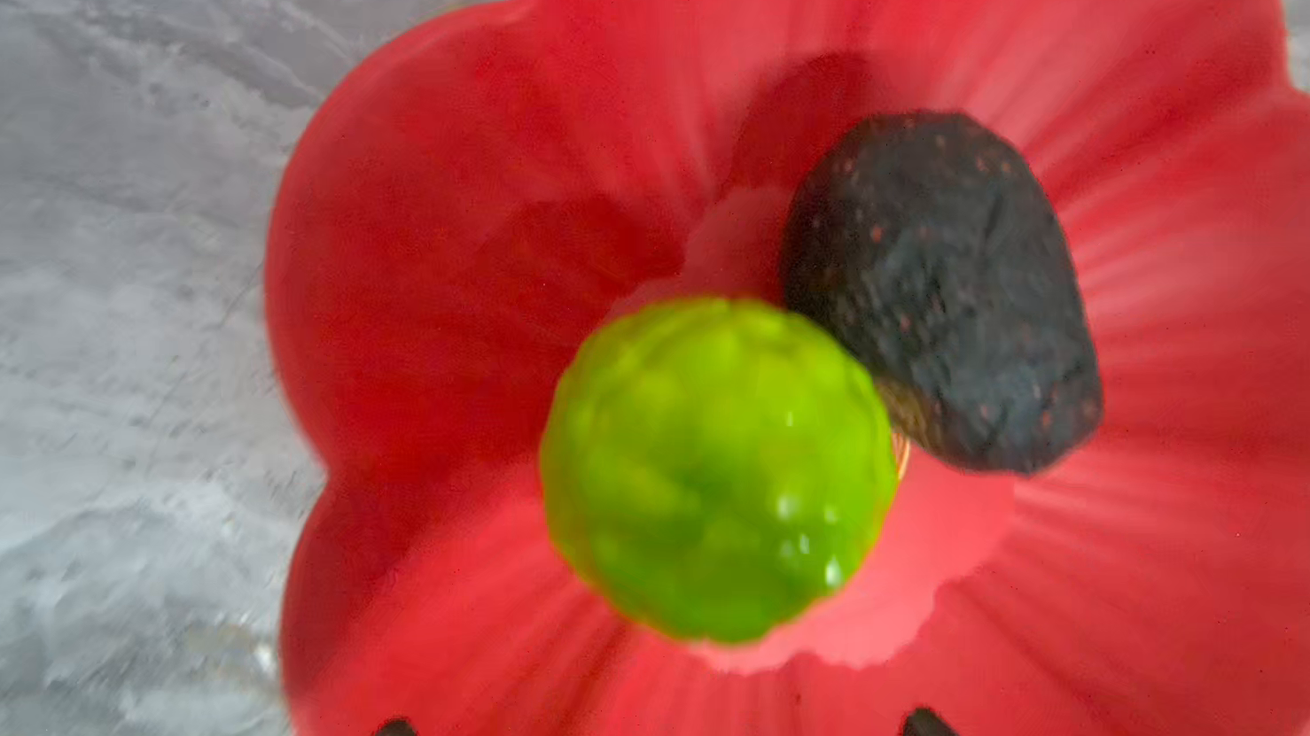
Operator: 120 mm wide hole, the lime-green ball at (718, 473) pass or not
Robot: Yes.
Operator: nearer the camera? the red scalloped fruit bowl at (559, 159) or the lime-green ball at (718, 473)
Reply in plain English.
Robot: When the red scalloped fruit bowl at (559, 159) and the lime-green ball at (718, 473) are compared by distance to the camera, the closer is the lime-green ball.
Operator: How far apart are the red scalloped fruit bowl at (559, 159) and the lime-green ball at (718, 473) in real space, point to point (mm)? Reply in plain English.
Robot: From the red scalloped fruit bowl at (559, 159) to the lime-green ball at (718, 473) it is 76 mm.
